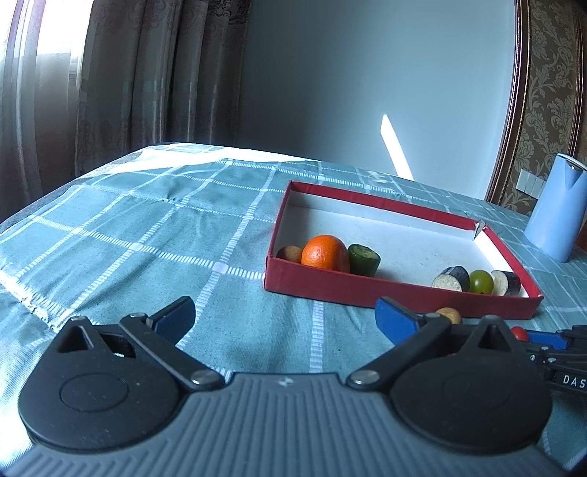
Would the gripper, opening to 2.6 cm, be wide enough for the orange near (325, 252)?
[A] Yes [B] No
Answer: B
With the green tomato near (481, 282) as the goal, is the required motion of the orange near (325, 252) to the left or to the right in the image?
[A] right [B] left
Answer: A
